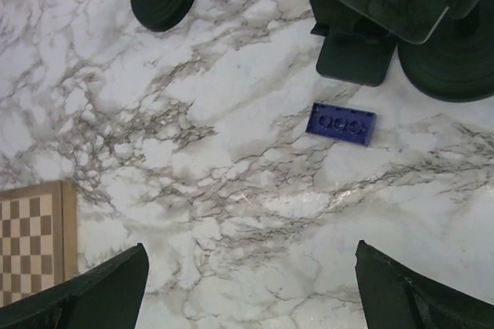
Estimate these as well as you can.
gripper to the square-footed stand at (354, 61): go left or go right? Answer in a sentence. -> Compared with the jaws, the square-footed stand at (354, 61) is off to the right.
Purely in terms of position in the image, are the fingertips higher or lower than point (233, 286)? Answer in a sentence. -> The fingertips are higher in the image.
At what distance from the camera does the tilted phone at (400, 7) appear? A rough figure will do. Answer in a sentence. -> As far as I can tell, the tilted phone at (400, 7) is 20 cm from the camera.
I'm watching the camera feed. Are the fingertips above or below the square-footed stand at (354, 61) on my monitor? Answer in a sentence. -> The fingertips appear below the square-footed stand at (354, 61) in the image.
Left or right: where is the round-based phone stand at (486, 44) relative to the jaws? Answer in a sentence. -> The round-based phone stand at (486, 44) lies to the gripper's right.
